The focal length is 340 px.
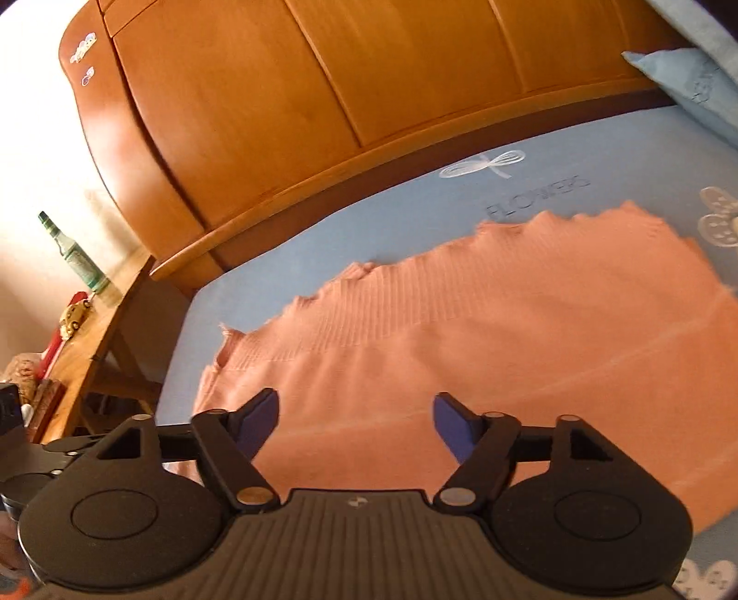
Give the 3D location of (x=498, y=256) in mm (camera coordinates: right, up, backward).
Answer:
(115, 51, -267)

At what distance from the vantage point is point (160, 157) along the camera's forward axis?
396 millimetres

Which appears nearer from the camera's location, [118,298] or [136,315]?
[118,298]

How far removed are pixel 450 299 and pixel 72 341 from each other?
0.678 metres

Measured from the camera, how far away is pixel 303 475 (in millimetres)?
209

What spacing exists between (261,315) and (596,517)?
0.386m

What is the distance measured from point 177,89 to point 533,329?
19.70 inches

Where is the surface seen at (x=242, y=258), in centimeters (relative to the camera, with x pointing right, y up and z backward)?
(-18.1, 9.4, -51.0)

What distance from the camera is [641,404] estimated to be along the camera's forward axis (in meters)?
0.139

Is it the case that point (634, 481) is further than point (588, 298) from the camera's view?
No

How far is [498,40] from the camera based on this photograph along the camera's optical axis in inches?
12.75

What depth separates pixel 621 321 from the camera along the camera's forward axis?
0.173m

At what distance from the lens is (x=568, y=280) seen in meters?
0.218

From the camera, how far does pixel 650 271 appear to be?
0.595 feet

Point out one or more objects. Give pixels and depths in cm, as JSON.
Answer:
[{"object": "side table", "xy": [92, 333], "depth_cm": 44.9}]

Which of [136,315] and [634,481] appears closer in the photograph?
[634,481]

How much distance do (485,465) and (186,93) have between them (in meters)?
0.510

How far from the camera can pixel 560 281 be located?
8.69 inches
